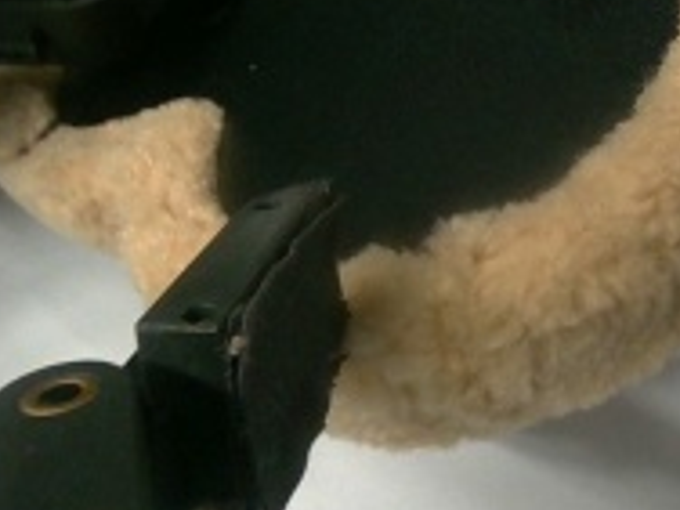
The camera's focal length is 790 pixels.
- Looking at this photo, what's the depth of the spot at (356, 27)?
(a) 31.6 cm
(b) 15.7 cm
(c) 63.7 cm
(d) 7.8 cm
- b
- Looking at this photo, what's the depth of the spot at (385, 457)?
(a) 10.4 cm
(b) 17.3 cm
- b
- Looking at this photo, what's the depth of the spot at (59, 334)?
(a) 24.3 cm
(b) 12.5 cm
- a
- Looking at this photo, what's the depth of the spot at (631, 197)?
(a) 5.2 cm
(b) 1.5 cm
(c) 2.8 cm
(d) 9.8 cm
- d
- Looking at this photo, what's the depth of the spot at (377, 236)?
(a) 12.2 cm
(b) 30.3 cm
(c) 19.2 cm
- a
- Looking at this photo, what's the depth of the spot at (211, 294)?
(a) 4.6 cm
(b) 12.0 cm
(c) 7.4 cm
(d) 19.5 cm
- c
